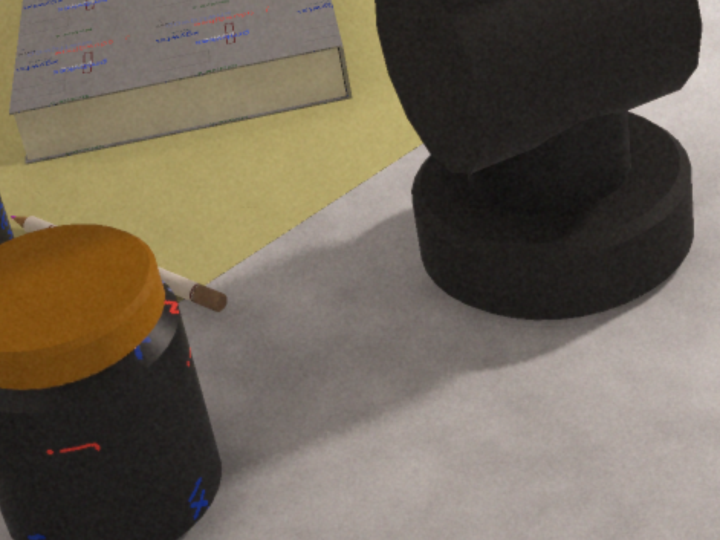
Which of the jar at (81, 395) and the book at (173, 19) is the camera farther from? Answer: The book
How far does the camera sit from the spot at pixel (40, 205)? Answer: ~72.9 centimetres
How far from the camera would you say the spot at pixel (581, 329) is? Answer: ~59.8 centimetres
